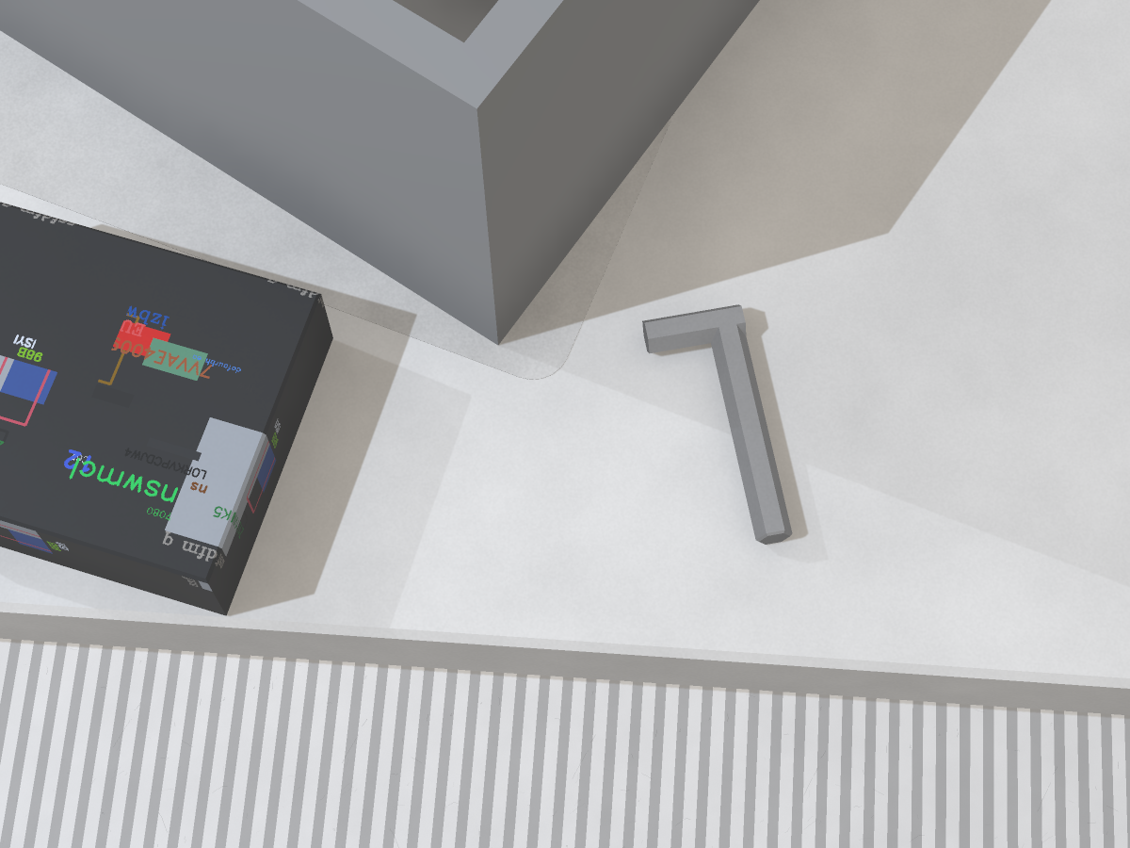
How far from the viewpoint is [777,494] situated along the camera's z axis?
51.1cm

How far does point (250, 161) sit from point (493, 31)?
0.124 m

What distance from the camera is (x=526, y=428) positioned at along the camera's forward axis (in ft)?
1.726

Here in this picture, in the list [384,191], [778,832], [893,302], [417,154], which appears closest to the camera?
[417,154]

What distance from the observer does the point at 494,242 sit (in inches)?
19.00

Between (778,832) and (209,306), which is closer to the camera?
(209,306)

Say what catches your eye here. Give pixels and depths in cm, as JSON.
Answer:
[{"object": "hex key", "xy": [737, 406], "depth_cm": 51.9}]

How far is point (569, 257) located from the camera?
21.37 inches

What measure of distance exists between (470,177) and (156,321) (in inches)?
3.87

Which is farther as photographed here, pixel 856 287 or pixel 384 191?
pixel 856 287

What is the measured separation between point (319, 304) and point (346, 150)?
4.4 centimetres

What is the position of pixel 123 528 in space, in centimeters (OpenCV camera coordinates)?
(-10.3, 2.4, 48.7)

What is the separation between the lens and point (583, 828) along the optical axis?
4.697ft

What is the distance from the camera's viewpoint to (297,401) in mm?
516

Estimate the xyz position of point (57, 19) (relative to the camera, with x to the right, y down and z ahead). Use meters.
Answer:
(-0.129, -0.103, 0.532)

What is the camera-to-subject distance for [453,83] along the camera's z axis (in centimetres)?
42.4

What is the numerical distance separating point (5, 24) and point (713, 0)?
0.626 feet

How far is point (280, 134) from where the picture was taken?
0.503 m
